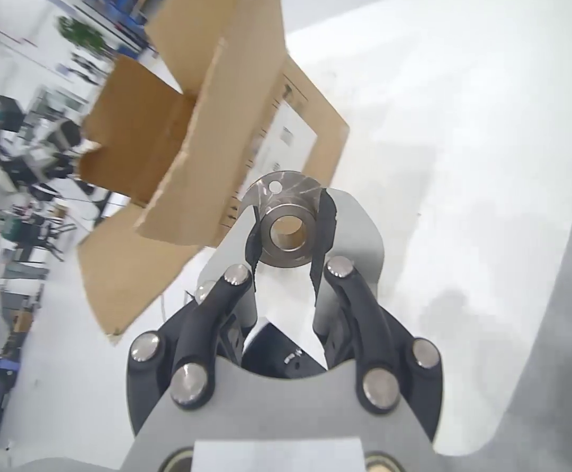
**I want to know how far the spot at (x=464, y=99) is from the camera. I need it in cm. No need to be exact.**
The camera is 28 cm from the spot at (x=464, y=99).

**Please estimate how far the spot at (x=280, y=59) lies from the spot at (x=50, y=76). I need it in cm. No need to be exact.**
775 cm

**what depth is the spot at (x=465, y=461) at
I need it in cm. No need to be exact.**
That's 21 cm.

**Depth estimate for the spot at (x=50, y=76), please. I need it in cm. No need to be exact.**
Roughly 498 cm.

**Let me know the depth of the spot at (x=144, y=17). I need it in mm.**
3973 mm from the camera.

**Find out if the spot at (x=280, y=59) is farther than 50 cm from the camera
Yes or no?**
no

